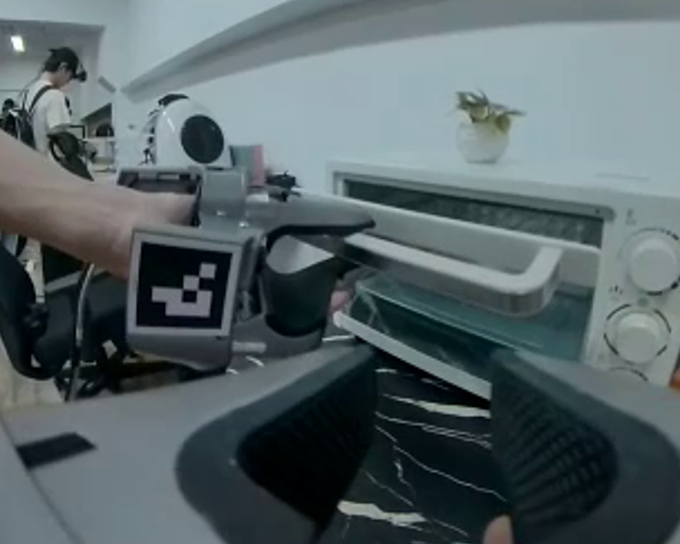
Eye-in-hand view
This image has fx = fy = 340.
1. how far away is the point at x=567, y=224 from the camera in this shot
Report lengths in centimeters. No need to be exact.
23
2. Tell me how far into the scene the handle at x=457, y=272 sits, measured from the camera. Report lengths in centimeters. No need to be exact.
21
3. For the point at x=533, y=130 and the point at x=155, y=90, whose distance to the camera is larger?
point at x=155, y=90
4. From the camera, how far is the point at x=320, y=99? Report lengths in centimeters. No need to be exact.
115
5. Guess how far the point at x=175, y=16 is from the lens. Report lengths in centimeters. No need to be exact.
166
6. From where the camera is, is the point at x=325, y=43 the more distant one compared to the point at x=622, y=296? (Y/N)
Y
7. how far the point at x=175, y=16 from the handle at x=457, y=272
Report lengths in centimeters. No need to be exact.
234
